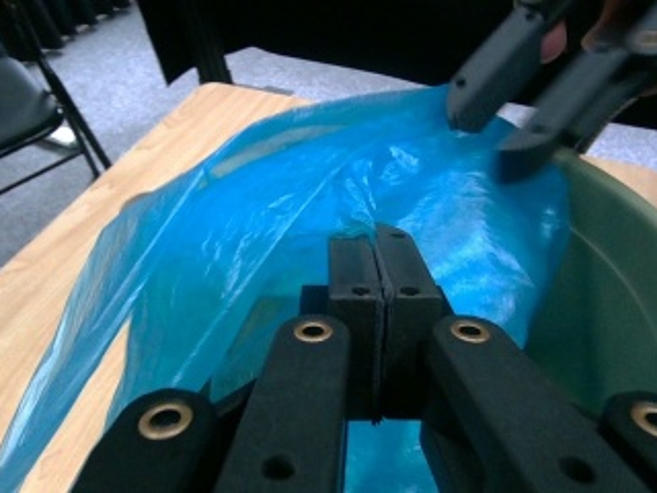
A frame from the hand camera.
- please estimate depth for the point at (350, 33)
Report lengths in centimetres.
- Its depth is about 129.9 cm.
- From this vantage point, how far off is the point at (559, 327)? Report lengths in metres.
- 0.236 m.
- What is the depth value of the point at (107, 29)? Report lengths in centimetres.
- That's 217.0 cm.
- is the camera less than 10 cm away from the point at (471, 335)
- yes
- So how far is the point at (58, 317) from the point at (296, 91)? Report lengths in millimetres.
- That's roughly 1404 mm.
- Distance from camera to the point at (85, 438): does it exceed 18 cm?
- yes
